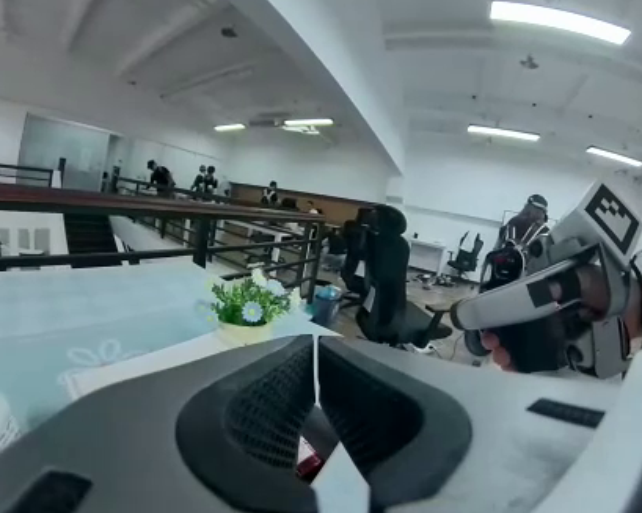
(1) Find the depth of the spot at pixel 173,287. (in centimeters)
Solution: The depth is 67.3 cm.
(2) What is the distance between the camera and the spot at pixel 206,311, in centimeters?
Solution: Roughly 38.7 cm.
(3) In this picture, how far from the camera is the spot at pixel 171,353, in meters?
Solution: 0.308 m.
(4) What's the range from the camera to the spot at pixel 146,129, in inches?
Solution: The camera is 174.3 in from the spot at pixel 146,129.
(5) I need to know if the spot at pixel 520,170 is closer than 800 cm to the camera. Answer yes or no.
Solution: yes
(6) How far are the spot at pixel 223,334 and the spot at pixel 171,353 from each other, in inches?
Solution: Around 3.6 in, point to point.
